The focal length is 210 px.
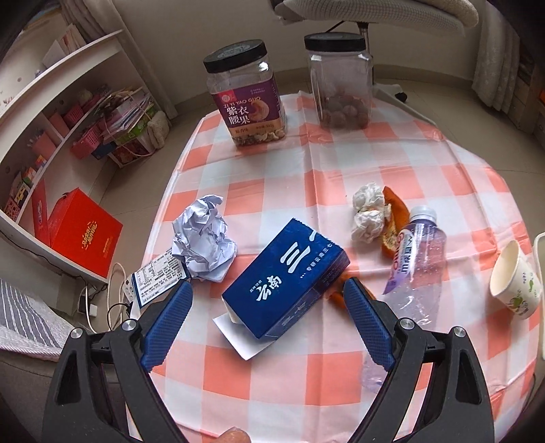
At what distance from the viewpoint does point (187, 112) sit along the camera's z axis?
1.116 meters

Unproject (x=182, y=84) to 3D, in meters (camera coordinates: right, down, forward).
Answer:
(-0.497, -0.819, 0.940)

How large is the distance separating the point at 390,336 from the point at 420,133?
1.152 feet

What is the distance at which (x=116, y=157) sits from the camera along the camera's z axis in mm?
995

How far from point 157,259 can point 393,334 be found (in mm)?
268

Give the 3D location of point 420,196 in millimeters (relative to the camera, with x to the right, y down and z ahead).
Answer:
(196, -37, 218)

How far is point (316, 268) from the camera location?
16.9cm

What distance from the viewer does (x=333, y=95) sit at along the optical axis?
26.5cm

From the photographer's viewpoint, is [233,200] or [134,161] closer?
[233,200]

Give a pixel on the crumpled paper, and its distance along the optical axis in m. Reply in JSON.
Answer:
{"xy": [204, 238], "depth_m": 0.202}

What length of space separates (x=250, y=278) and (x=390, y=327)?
5.20 inches

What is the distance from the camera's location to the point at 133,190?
87.0cm

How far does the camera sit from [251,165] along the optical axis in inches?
12.44

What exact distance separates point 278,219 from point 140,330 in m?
0.206

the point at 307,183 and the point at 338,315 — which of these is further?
the point at 307,183

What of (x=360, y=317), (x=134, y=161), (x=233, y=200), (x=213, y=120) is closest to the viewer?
(x=360, y=317)

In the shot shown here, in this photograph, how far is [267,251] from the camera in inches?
7.46

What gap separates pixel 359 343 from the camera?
0.538 feet

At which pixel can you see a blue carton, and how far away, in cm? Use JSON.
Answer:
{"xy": [286, 279], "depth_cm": 17.2}
